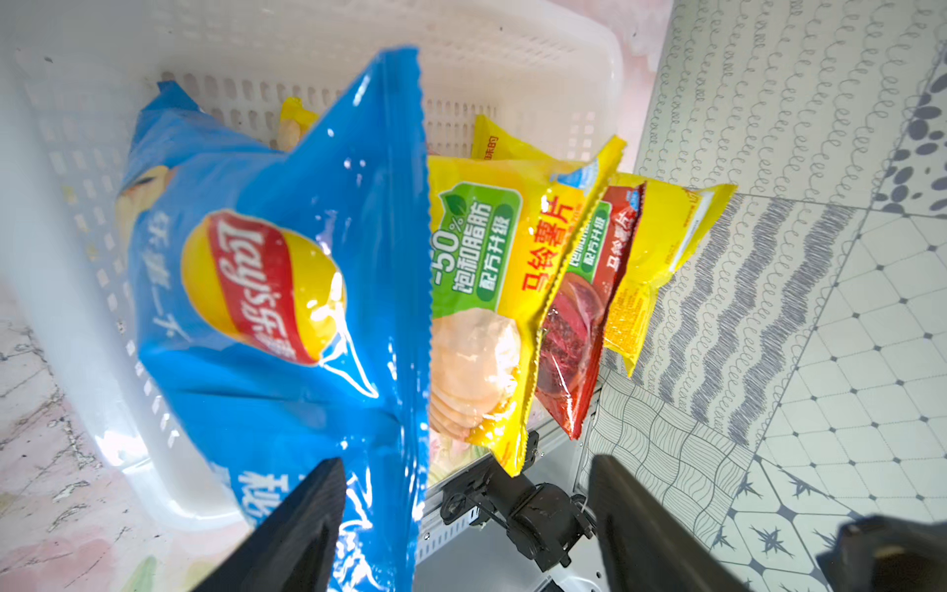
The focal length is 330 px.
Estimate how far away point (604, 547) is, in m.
0.09
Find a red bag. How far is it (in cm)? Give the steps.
Pixel: (577, 317)
Endpoints: (553, 417), (613, 186)
Span in pixels = √((613 - 553)² + (417 - 186)²) = 239 px
Real span ≈ 15.3 cm
Depth = focal length · real span / span in pixels = 330 · 15.3 / 239 = 21.1 cm
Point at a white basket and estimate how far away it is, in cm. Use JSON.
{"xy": [521, 62], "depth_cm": 25.6}
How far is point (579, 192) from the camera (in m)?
0.13
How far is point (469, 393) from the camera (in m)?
0.16
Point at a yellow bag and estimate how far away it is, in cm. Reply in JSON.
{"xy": [678, 212], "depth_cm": 25.5}
